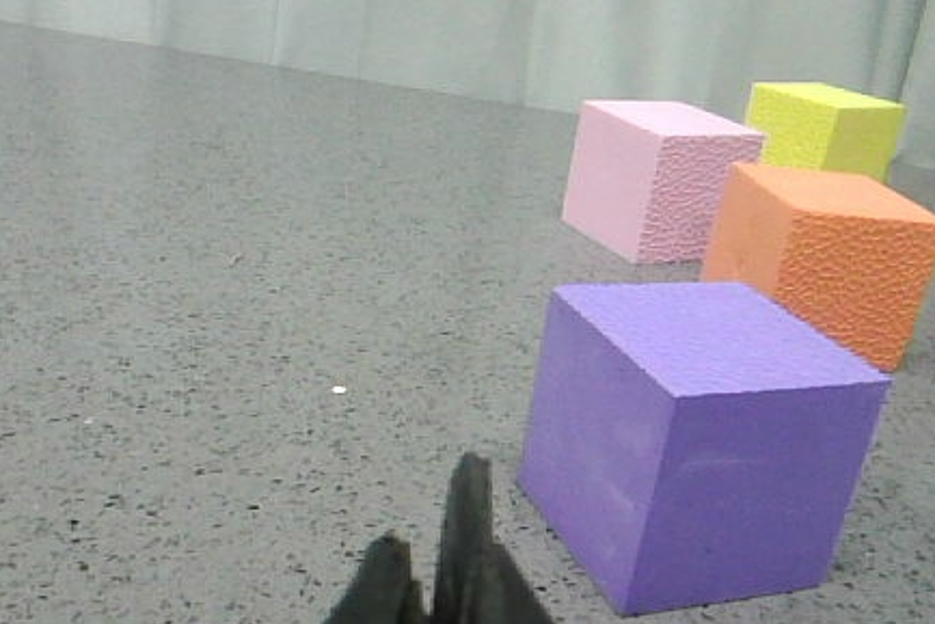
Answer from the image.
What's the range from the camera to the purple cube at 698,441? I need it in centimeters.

Roughly 23 cm from the viewpoint.

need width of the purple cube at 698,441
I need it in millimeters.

82 mm or so.

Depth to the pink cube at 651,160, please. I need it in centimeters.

Depth: 46 cm.

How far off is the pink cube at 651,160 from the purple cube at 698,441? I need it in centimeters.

Roughly 26 cm.

